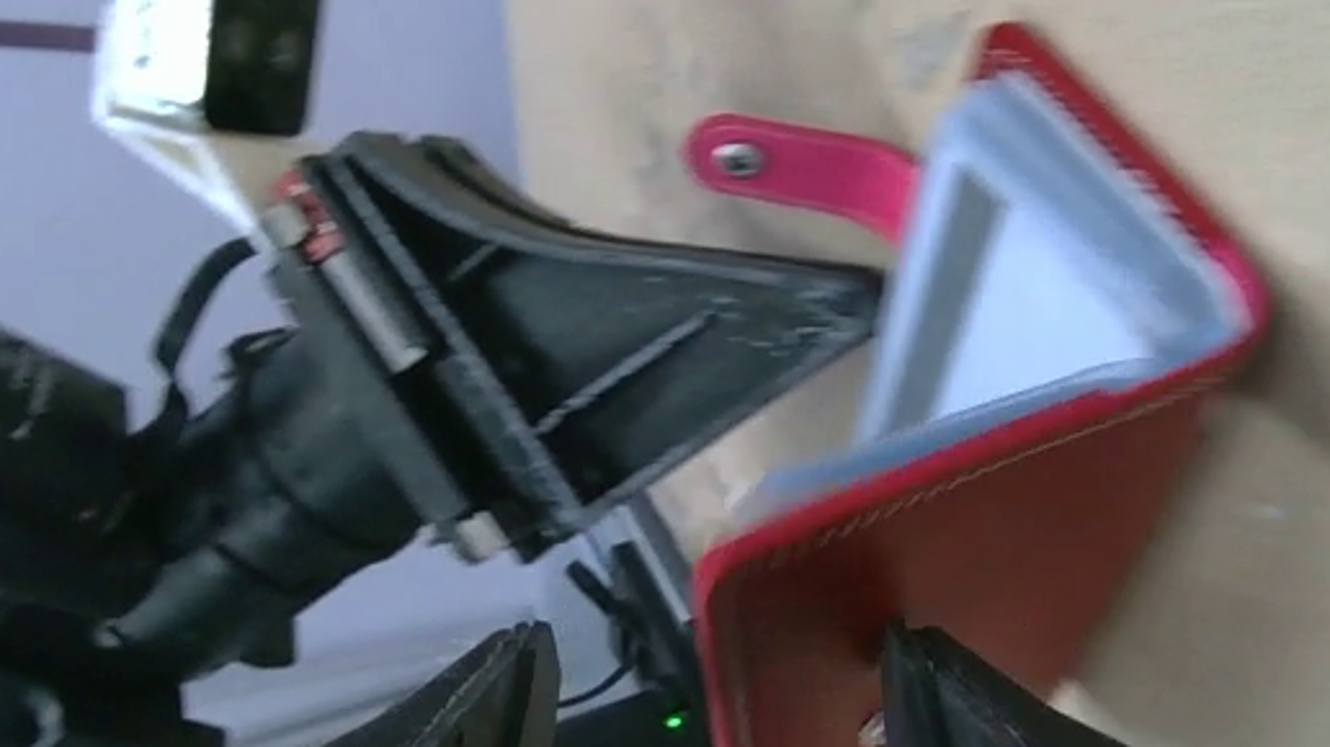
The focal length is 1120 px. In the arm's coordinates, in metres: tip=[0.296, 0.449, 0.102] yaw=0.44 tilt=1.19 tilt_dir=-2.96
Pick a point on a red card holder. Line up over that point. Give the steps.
Red card holder: at (983, 539)
Spot straight below the gripper: (1154, 466)
Error right in the picture: about 0.011 m (measured in the arm's xy plane; from this camera angle, the point appears left of the landing spot)
Error up in the picture: about 0.006 m (measured in the arm's xy plane; from this camera angle, the point appears below the landing spot)
Picture right, in the arm's axes = (cos(yaw), sin(yaw)) = (cos(0.44), sin(0.44)) = (0.905, 0.426)
Picture up, in the arm's axes = (-sin(yaw), cos(yaw)) = (-0.426, 0.905)
Move = error right * picture right + error up * picture up = 0.011 * (0.905, 0.426) + 0.006 * (-0.426, 0.905) = (0.007, 0.010) m
Goal = tip + move = (0.296, 0.449) + (0.007, 0.010) = (0.303, 0.459) m
Distance to move = sqrt(0.007^2 + 0.010^2) = 0.012 m
Lined up to begin with (within 0.02 m)? 0.012 < 0.02, so yes
